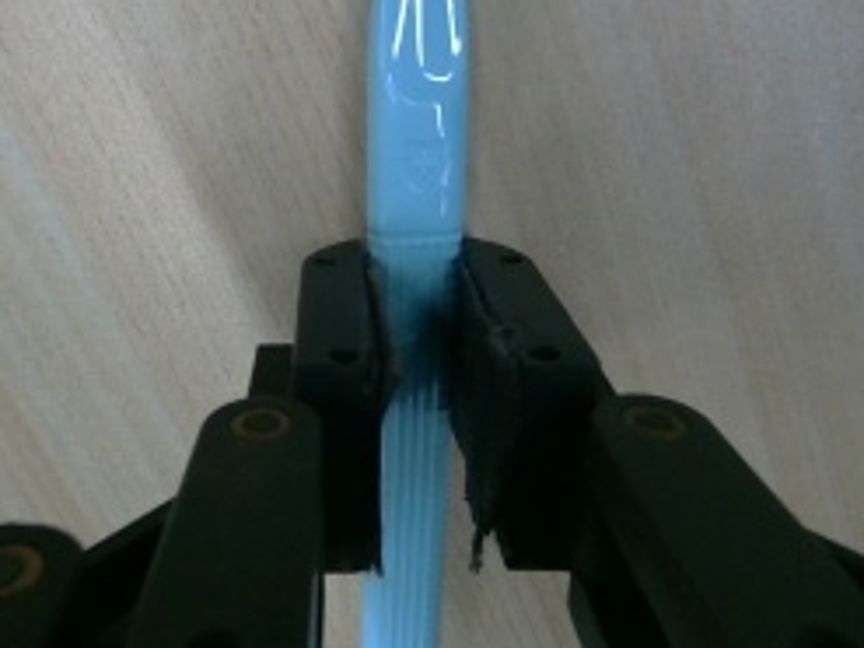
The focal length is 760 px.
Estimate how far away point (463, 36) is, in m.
0.090
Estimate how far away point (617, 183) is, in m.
0.101
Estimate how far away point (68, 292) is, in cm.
10.4
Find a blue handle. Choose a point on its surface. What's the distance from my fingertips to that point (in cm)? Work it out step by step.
Where the fingertips would meet: pixel (418, 291), depth: about 11.2 cm
Blue handle: pixel (418, 180), depth: about 8.6 cm
Ahead = object depth - fingertip depth = 8.6 - 11.2 = -2.6 cm
Right of the fingertips: about -0.3 cm
Down from the fingertips: about -1.4 cm
Distance = sqrt(ahead^2 + right^2 + down^2) = sqrt((-2.6)^2 + (-0.3)^2 + (-1.4)^2) = 3.0 cm
